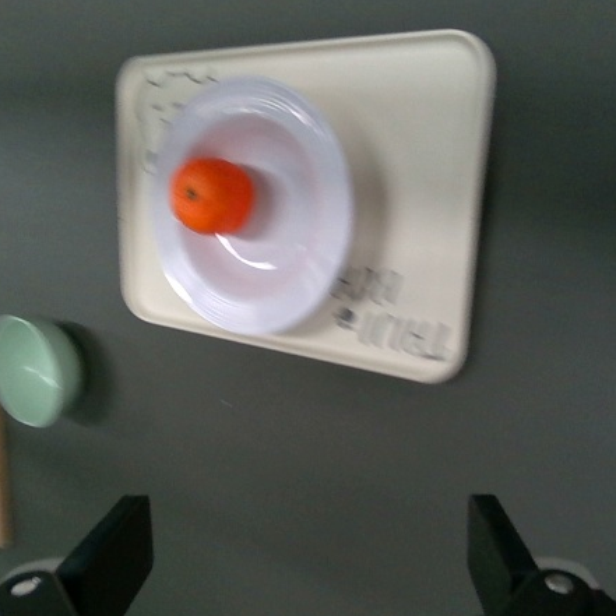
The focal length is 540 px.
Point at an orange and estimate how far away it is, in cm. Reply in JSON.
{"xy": [211, 192], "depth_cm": 45.7}
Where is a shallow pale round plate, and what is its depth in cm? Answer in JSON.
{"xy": [254, 280], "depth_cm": 50.7}
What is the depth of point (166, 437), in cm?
62.2
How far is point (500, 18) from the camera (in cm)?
38.2
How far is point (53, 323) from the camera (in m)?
0.69
